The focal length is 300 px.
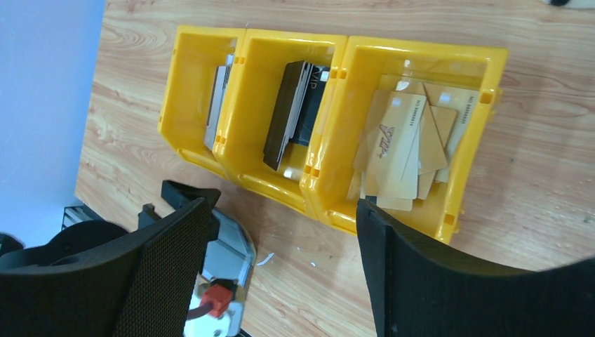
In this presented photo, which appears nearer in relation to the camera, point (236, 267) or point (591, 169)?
point (591, 169)

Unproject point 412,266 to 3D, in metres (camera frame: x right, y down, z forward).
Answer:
(0.031, 0.026, 0.078)

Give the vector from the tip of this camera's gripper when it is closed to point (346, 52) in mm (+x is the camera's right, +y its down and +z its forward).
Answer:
(51, -118, 110)

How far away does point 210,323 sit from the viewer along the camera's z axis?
0.253 meters

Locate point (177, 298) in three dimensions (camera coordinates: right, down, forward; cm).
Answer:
(-4.2, 4.8, 10.8)

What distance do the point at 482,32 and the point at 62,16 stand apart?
2.446 ft

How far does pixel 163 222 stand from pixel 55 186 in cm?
76.2

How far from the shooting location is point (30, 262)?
6.41 inches

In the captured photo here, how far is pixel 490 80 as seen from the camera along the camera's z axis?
20.4 centimetres

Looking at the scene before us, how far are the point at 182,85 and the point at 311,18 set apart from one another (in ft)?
0.620

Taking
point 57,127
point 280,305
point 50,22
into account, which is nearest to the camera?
point 280,305

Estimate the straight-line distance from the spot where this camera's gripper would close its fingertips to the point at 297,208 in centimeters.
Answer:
18.6

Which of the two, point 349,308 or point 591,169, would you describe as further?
point 349,308

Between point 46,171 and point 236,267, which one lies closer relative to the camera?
point 236,267

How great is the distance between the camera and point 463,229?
27.9 centimetres

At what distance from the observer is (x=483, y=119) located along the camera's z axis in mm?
206

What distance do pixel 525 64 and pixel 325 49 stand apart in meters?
0.172

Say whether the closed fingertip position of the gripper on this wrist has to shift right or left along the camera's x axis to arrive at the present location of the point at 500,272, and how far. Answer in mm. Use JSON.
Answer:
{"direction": "right", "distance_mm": 48}

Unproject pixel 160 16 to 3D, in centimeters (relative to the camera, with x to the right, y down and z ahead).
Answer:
(-23.9, -26.7, 53.2)

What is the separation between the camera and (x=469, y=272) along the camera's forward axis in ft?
0.193

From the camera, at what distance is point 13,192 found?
2.056ft

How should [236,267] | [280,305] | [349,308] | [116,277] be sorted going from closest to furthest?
[116,277] → [349,308] → [280,305] → [236,267]

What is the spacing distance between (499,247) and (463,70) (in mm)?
157

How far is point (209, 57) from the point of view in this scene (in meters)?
0.414

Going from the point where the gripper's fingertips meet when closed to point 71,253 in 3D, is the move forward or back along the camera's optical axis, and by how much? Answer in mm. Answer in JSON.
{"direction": "forward", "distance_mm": 29}

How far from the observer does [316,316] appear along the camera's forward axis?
1.172 feet

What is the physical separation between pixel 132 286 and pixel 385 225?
80mm
